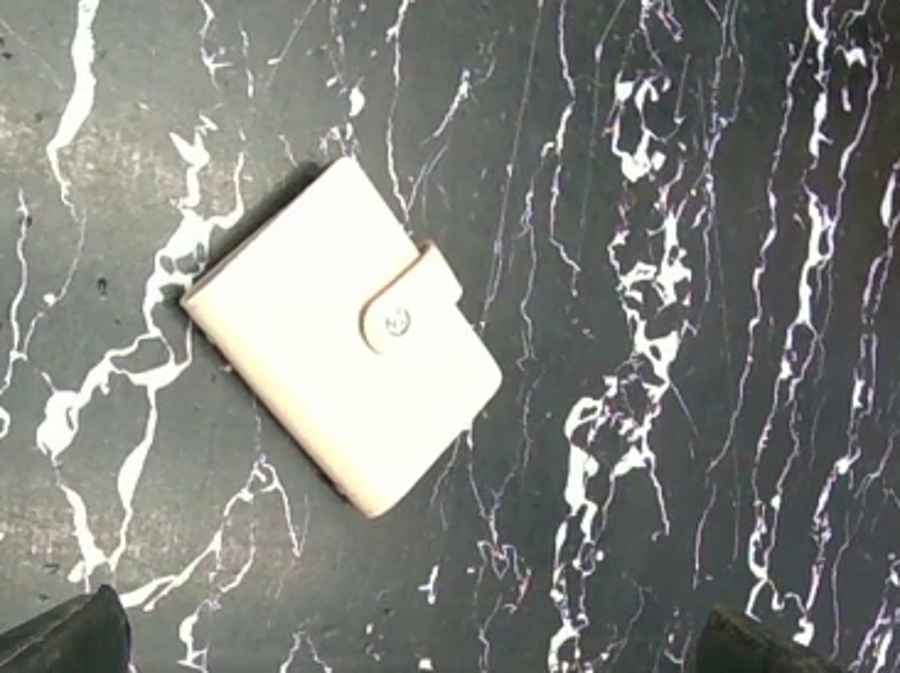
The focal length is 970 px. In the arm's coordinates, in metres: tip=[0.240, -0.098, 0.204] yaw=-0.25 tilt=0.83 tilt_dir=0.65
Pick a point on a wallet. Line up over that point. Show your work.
Wallet: at (333, 315)
Going straight down, the gripper lands at: (76, 415)
Gap right in the picture ≈ 0.082 m
Gap up in the picture ≈ 0.028 m
Picture right, in the arm's axes = (cos(yaw), sin(yaw)) = (cos(-0.25), sin(-0.25)) = (0.969, -0.247)
Picture up, in the arm's axes = (-sin(yaw), cos(yaw)) = (0.247, 0.969)
Move = gap right × picture right + gap up × picture up = 0.082 × (0.969, -0.247) + 0.028 × (0.247, 0.969) = (0.086, 0.007) m
Goal = tip + move = (0.240, -0.098) + (0.086, 0.007) = (0.326, -0.091) m
Distance to move = √(0.086² + 0.007²) = 0.086 m
Lined up to begin with (within 0.02 m)? 0.086 ≥ 0.02, so no
